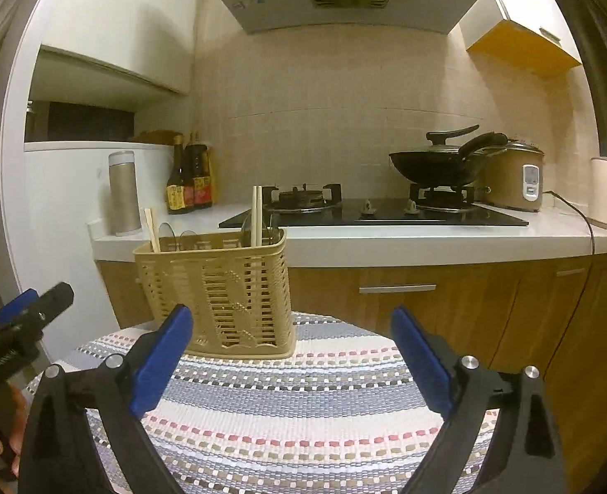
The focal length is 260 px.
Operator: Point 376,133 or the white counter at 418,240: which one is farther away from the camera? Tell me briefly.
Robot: Point 376,133, by depth.
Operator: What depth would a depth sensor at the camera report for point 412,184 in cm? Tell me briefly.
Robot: Around 66.7 centimetres.
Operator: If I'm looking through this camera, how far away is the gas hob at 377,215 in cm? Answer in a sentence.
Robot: The camera is 51.8 centimetres from the gas hob at 377,215.
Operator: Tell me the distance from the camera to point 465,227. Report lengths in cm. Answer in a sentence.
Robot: It's roughly 42.5 centimetres from the lens.
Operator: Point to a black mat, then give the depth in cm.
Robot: I can't spot any black mat.
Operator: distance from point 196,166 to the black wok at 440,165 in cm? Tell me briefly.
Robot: About 79.2 centimetres, straight-line.
